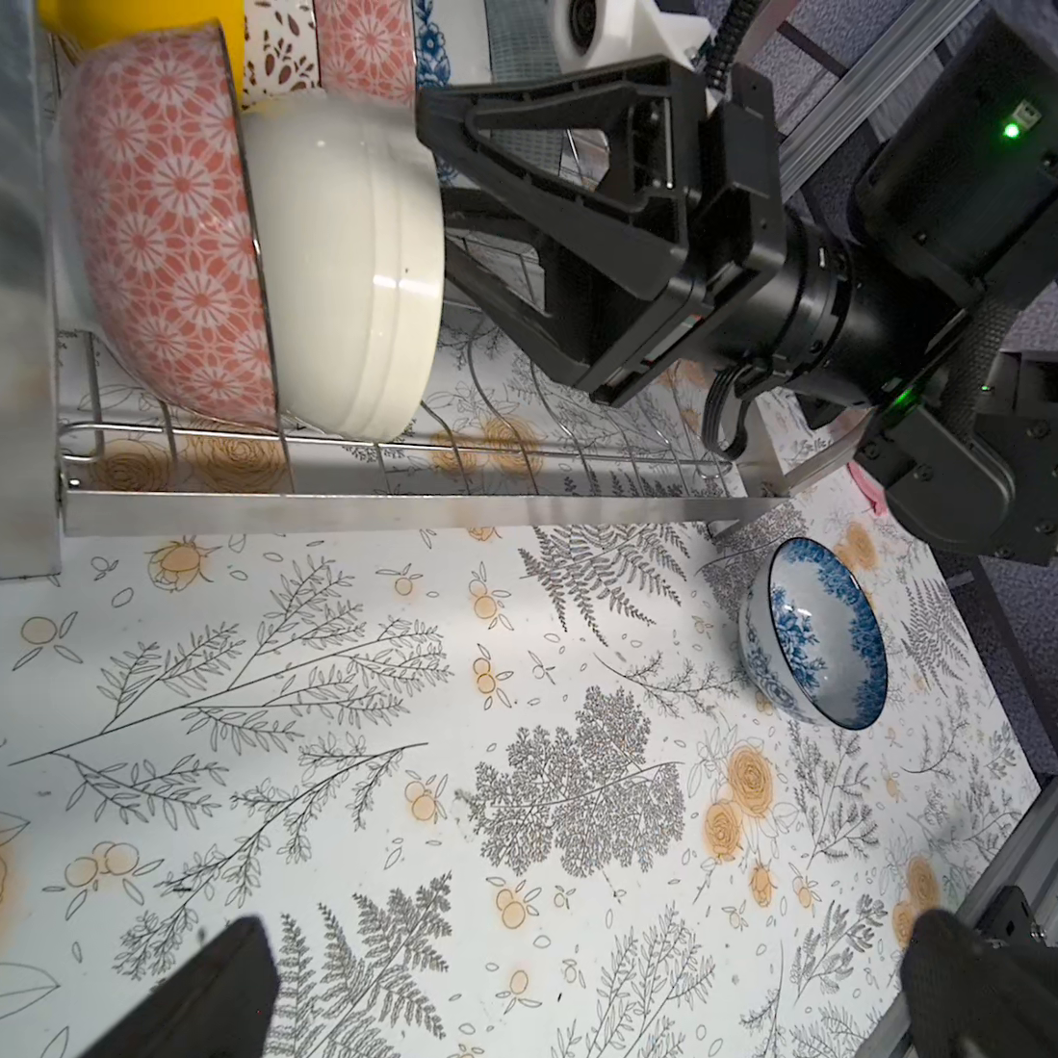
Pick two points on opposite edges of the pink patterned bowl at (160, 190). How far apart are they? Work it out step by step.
Actual span ~ 4.8 cm
Edge pixels: (80, 249), (253, 223)
Span in pixels = sqrt((253 - 80)**2 + (249 - 223)**2) = 175 px
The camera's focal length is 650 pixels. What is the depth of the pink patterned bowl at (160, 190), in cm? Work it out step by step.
Depth = focal length * actual span / span in pixels = 650 * 4.8 / 175 = 17.8 cm
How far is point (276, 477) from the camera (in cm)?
28.9
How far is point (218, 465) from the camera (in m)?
0.275
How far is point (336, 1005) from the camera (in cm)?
23.4
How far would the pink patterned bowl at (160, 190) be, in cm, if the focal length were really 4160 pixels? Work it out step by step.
Depth = focal length * actual span / span in pixels = 4160 * 4.8 / 175 = 114.1 cm
